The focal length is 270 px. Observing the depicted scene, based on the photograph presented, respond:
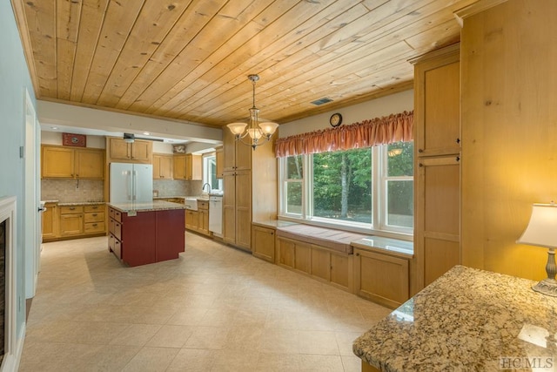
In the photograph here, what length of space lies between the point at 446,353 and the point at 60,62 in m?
3.47

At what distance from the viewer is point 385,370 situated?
0.74m

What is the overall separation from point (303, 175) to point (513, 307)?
349 cm

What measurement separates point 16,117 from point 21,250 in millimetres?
1034

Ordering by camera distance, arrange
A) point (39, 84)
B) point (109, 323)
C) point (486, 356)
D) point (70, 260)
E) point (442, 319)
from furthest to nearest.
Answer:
point (70, 260) > point (39, 84) > point (109, 323) > point (442, 319) > point (486, 356)

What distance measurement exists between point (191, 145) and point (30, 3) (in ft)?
18.6

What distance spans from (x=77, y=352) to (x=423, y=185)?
308 centimetres

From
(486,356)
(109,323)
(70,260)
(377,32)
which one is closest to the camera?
(486,356)

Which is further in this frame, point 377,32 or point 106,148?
point 106,148

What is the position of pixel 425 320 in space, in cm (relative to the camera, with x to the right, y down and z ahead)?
(53, 49, 98)

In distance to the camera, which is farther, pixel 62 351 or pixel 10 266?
pixel 62 351

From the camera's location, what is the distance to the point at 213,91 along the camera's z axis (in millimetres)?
3305

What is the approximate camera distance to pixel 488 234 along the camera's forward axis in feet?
5.45

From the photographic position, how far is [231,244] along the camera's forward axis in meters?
5.23

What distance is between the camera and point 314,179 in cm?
439

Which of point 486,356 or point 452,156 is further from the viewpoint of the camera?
point 452,156

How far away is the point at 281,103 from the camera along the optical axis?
3.78m

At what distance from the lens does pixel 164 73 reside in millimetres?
2762

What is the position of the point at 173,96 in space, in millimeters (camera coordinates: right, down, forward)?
(-1354, -1157, 3479)

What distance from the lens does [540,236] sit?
1.29m

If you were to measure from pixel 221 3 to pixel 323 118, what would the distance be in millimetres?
2646

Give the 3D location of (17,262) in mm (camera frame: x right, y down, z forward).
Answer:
(-1873, 550, 1936)

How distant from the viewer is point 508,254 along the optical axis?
159 centimetres
